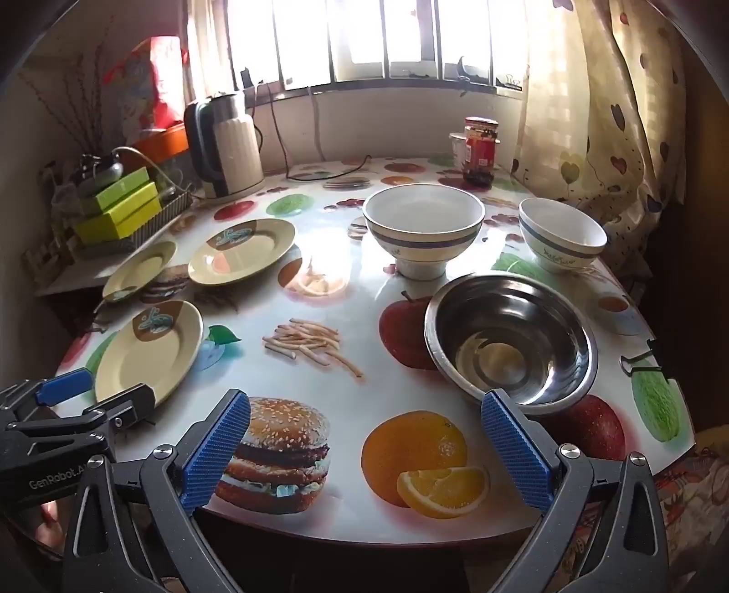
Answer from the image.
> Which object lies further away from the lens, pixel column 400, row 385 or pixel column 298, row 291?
pixel column 298, row 291
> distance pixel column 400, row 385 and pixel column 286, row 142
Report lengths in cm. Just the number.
73.8
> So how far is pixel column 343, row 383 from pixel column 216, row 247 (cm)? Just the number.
27.4
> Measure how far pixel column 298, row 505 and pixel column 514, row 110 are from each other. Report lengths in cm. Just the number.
88.4
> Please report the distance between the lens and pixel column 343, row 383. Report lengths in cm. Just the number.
19.5
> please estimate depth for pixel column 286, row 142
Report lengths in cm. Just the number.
65.7
